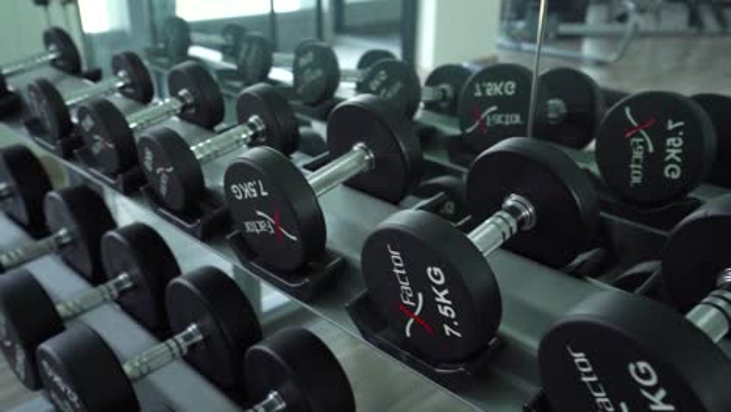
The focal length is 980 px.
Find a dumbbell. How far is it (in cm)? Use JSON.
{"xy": [458, 266], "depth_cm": 86.0}
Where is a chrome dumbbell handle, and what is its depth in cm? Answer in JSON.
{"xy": [228, 141], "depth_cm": 128.7}
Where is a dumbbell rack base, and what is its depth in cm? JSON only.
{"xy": [411, 358], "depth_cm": 94.1}
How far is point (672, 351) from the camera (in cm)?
73.9
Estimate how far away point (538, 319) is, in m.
0.95
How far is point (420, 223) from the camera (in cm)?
88.1
